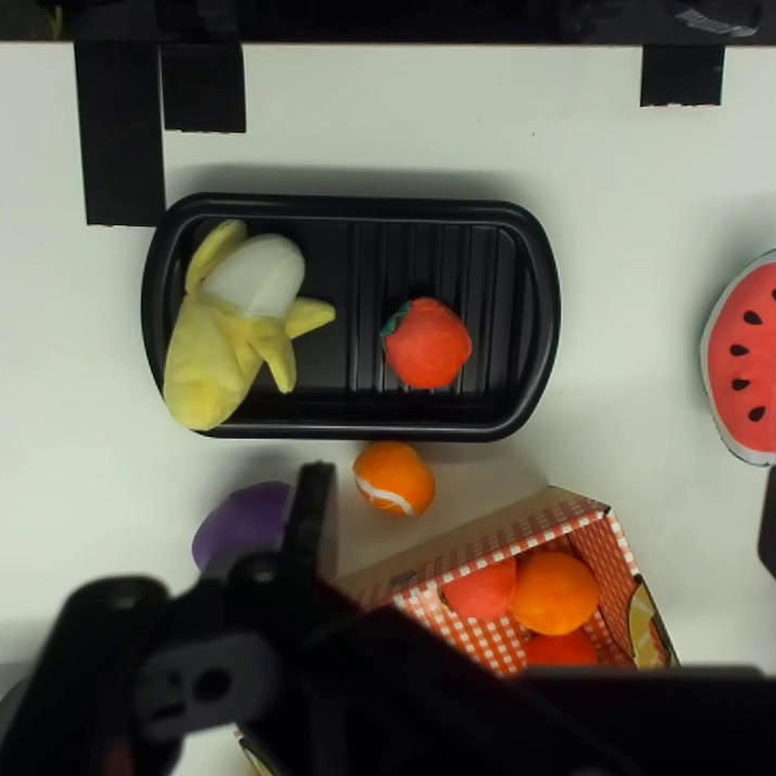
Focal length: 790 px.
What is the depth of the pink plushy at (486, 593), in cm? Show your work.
True span ≈ 4.6 cm
Edges: (449, 606), (515, 584)
Span in the image = √((515 - 449)² + (606 - 584)²) = 70 px
Distance = focal length × true span / span in the image = 790 × 4.6 / 70 = 51.9 cm
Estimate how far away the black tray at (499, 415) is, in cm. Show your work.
True span ≈ 15.4 cm
Edges: (347, 439), (353, 196)
Span in the image = √((353 - 347)² + (439 - 196)²) = 243 px
Distance = focal length × true span / span in the image = 790 × 15.4 / 243 = 50.1 cm
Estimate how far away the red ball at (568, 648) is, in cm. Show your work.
True span ≈ 4.6 cm
Edges: (525, 650), (593, 647)
Span in the image = √((593 - 525)² + (650 - 647)²) = 68 px
Distance = focal length × true span / span in the image = 790 × 4.6 / 68 = 53.4 cm
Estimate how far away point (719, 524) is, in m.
0.564
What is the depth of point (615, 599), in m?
0.517
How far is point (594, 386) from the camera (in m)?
0.533
